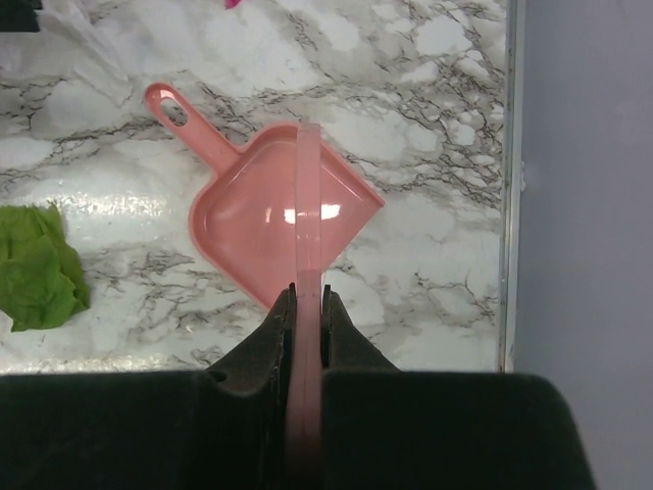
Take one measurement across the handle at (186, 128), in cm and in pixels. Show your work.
Physical size ≈ 2.5 cm
Edges: (179, 137), (201, 114)
Apparent size = √((201 − 179)² + (137 − 114)²) = 32 px
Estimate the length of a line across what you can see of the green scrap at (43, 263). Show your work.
Physical size ≈ 9.5 cm
Edges: (43, 209), (45, 328)
Apparent size = √((45 − 43)² + (328 − 209)²) = 119 px
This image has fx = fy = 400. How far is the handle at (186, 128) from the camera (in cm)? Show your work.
Distance = focal length × physical size / apparent size = 400 × 2.5 / 32 = 31.2 cm
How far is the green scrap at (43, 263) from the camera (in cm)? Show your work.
Distance = focal length × physical size / apparent size = 400 × 9.5 / 119 = 31.9 cm
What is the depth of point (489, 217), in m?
0.401
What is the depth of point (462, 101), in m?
0.395
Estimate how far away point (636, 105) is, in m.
0.320
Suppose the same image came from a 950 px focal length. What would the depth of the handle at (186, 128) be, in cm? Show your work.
Distance = focal length × physical size / apparent size = 950 × 2.5 / 32 = 74.2 cm
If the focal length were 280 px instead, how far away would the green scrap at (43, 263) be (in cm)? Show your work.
Distance = focal length × physical size / apparent size = 280 × 9.5 / 119 = 22.4 cm
